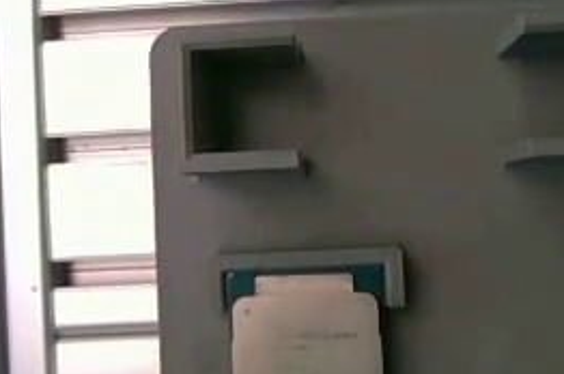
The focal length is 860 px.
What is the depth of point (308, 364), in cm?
24.8
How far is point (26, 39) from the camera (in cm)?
27.7
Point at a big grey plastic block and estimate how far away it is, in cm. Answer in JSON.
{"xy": [231, 74], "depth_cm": 26.6}
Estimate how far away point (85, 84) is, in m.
0.277
